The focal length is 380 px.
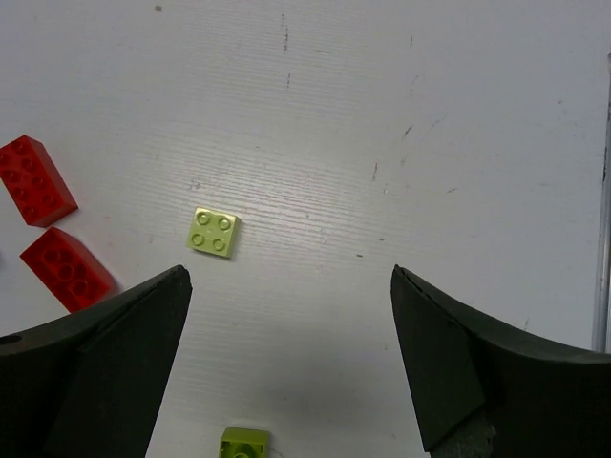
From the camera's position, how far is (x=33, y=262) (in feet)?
0.886

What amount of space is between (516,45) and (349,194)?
0.638 feet

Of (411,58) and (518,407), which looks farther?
(411,58)

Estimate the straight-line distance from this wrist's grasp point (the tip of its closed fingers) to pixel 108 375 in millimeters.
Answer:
75

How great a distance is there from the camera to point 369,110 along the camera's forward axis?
30.8cm

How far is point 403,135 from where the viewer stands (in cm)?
30.6

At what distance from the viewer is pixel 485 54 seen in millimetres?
314

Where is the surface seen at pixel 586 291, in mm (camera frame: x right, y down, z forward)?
(224, 45, 295)

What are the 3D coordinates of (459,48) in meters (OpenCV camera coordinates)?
(0.131, -0.158, 0.314)

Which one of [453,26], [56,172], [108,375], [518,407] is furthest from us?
[453,26]

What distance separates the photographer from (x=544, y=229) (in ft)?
0.981

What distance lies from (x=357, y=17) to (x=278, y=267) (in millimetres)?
222

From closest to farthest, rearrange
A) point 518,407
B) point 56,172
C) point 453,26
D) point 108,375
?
point 518,407 → point 108,375 → point 56,172 → point 453,26

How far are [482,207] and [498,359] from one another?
259 millimetres

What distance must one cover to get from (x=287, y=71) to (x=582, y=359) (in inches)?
11.83

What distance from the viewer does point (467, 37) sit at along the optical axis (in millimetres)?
315

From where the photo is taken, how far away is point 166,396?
283mm

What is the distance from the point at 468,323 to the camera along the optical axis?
0.090 m

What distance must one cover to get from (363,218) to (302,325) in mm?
97

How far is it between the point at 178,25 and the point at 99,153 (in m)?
0.126

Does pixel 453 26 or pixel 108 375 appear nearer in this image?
pixel 108 375

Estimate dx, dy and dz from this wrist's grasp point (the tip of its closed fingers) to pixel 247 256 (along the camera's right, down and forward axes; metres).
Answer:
(-0.039, 0.000, 0.145)

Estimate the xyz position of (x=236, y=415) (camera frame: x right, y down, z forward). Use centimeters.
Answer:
(-5.3, 13.7, 28.2)

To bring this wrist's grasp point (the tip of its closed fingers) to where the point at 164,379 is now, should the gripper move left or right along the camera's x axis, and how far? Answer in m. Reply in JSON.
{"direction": "left", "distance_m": 0.042}

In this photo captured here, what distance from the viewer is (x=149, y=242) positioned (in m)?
0.295

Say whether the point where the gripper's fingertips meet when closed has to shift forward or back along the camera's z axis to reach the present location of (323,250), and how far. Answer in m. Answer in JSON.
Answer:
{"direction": "forward", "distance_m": 0.146}
